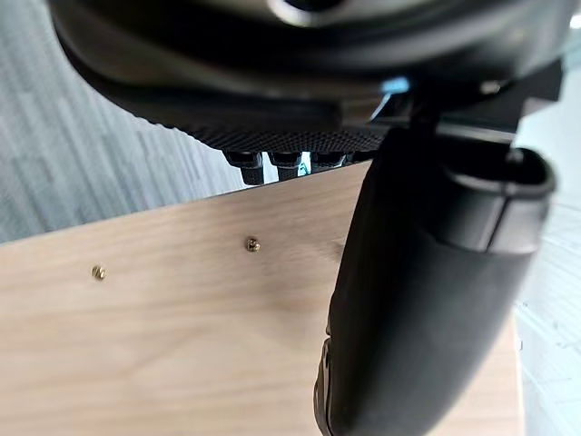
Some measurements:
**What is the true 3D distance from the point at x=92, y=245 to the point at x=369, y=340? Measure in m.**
0.177

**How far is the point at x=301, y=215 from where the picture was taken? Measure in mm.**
139

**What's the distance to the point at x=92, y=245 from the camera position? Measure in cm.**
16.3

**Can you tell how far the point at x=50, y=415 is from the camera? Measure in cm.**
17.8

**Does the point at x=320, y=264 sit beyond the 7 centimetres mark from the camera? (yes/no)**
Yes.

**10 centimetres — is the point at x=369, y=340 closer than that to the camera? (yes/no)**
Yes.

